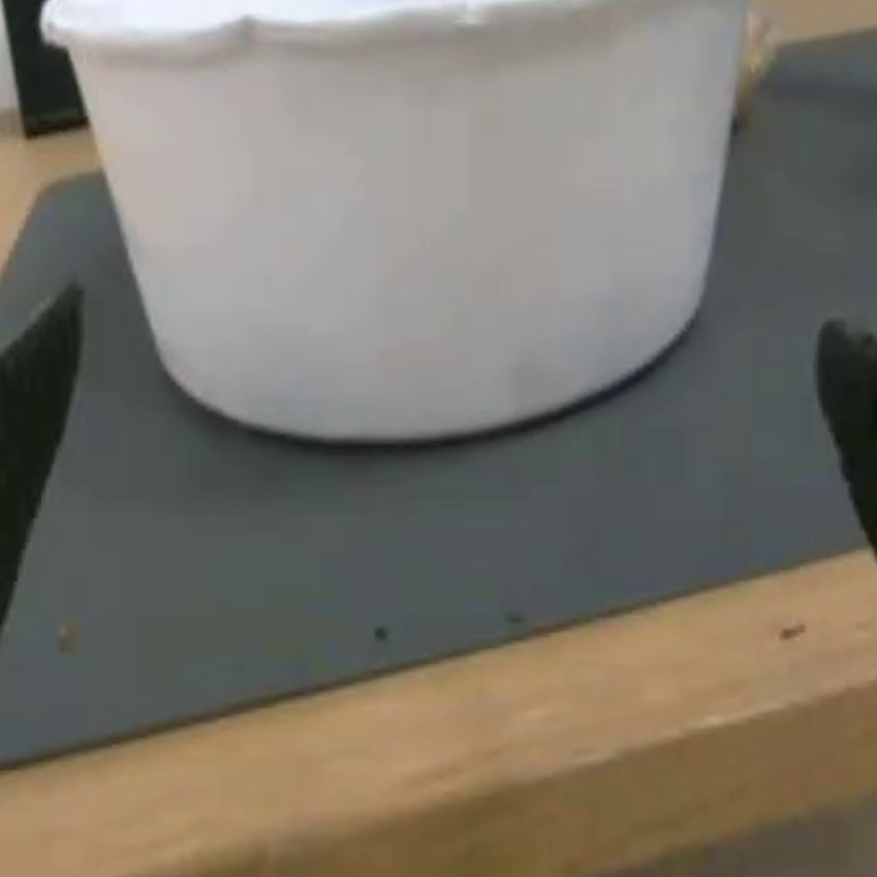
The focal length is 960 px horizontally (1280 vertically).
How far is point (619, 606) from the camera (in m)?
0.210
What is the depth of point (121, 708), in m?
0.205
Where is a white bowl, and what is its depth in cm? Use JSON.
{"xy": [414, 150], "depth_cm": 22.3}
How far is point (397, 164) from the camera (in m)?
0.224
